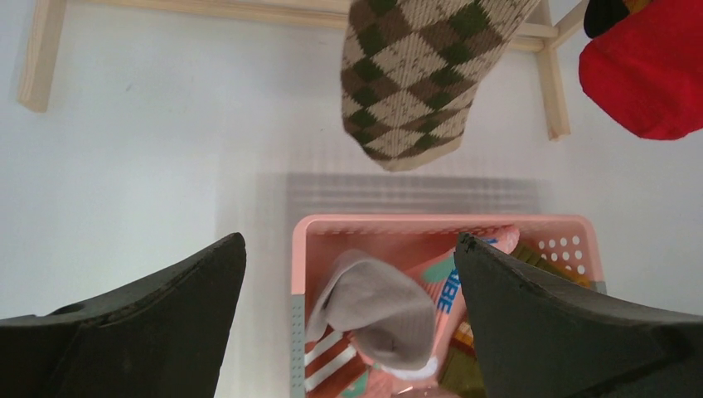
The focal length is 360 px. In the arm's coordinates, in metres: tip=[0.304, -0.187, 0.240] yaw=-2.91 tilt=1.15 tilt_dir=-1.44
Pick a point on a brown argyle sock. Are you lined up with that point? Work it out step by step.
Brown argyle sock: pixel (425, 46)
Where the gripper would land if it went straight down: (305, 273)
Offset right in the picture ≈ 0.028 m
Offset up in the picture ≈ 0.080 m
Picture right, in the arm's axes = (cos(yaw), sin(yaw)) = (cos(-2.91), sin(-2.91)) = (-0.973, -0.230)
Picture up, in the arm's axes = (-sin(yaw), cos(yaw)) = (0.230, -0.973)
Move = offset right × picture right + offset up × picture up = 0.028 × (-0.973, -0.230) + 0.080 × (0.230, -0.973) = (-0.009, -0.084) m
New position = tip + move = (0.304, -0.187) + (-0.009, -0.084) = (0.295, -0.271) m
Distance to move = √((-0.009)² + (-0.084)²) = 0.084 m
Lined up (within 0.02 m)? 0.084 ≥ 0.02, so no
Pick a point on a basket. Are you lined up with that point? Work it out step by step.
Basket: pixel (406, 240)
Where the gripper would land if it went straight down: (305, 273)
Offset right in the picture ≈ 0.110 m
Offset up in the picture ≈ 0.037 m
Picture right, in the arm's axes = (cos(yaw), sin(yaw)) = (cos(-2.91), sin(-2.91)) = (-0.973, -0.230)
Picture up, in the arm's axes = (-sin(yaw), cos(yaw)) = (0.230, -0.973)
Move = offset right × picture right + offset up × picture up = 0.110 × (-0.973, -0.230) + 0.037 × (0.230, -0.973) = (-0.099, -0.061) m
New position = tip + move = (0.304, -0.187) + (-0.099, -0.061) = (0.205, -0.248) m
Distance to move = √((-0.099)² + (-0.061)²) = 0.116 m
Lined up (within 0.02 m)? 0.116 ≥ 0.02, so no
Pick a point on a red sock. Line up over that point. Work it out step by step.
Red sock: pixel (640, 66)
Where the gripper would land if it went straight down: (305, 273)
Offset right in the picture ≈ 0.170 m
Offset up in the picture ≈ 0.104 m
Picture right, in the arm's axes = (cos(yaw), sin(yaw)) = (cos(-2.91), sin(-2.91)) = (-0.973, -0.230)
Picture up, in the arm's axes = (-sin(yaw), cos(yaw)) = (0.230, -0.973)
Move = offset right × picture right + offset up × picture up = 0.170 × (-0.973, -0.230) + 0.104 × (0.230, -0.973) = (-0.141, -0.140) m
New position = tip + move = (0.304, -0.187) + (-0.141, -0.140) = (0.163, -0.327) m
Distance to move = √((-0.141)² + (-0.140)²) = 0.199 m
Lined up already (within 0.02 m)? 0.199 ≥ 0.02, so no
